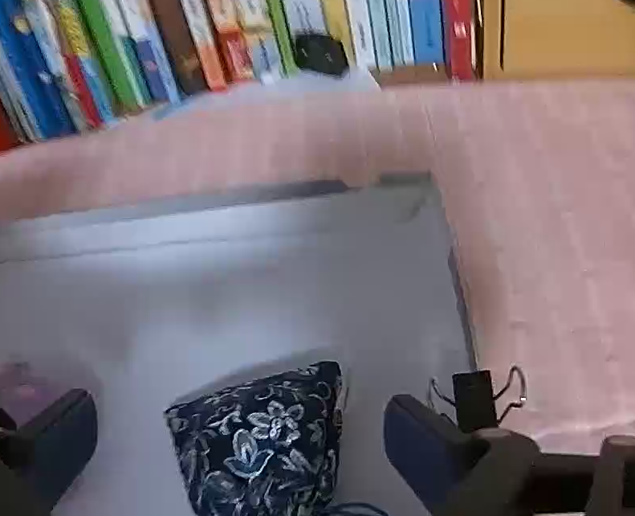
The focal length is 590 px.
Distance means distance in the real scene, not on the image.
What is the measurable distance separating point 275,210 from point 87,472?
0.16 metres

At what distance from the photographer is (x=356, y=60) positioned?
440mm

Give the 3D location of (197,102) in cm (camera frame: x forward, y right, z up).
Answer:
(44.0, -9.0, 11.9)

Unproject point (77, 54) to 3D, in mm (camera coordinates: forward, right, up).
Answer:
(398, -174, 151)

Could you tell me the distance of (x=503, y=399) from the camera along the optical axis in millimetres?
249

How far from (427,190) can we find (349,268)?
56mm

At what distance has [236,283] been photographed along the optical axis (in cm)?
30.3

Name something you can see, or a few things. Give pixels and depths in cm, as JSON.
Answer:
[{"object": "floral pouch", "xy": [262, 460], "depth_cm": 20.9}]

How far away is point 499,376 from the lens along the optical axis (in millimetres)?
257

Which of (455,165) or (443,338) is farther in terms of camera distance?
(455,165)

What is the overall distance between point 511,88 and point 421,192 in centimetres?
14.7

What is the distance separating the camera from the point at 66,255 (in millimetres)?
332

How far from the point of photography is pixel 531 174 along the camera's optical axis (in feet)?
1.10

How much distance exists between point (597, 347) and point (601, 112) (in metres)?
0.18

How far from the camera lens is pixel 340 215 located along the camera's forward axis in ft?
1.02

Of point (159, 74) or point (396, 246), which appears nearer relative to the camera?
point (396, 246)

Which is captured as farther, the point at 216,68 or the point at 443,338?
the point at 216,68

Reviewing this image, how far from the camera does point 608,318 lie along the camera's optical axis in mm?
267
